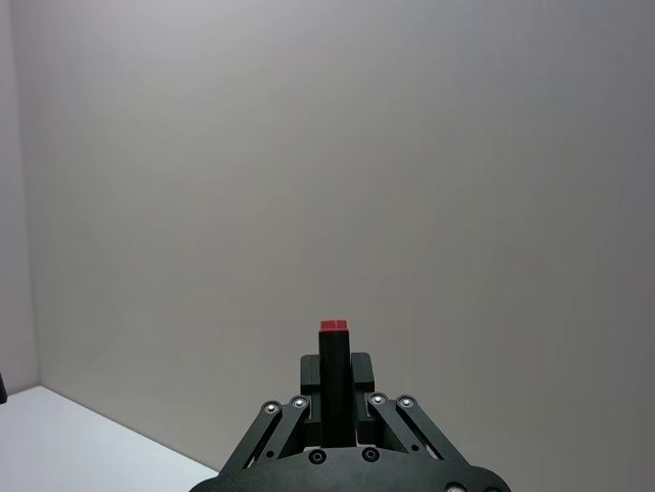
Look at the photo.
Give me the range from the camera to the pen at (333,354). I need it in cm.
15.6 cm
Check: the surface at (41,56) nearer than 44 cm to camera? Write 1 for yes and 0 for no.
0
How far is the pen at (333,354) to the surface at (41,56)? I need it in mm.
673 mm
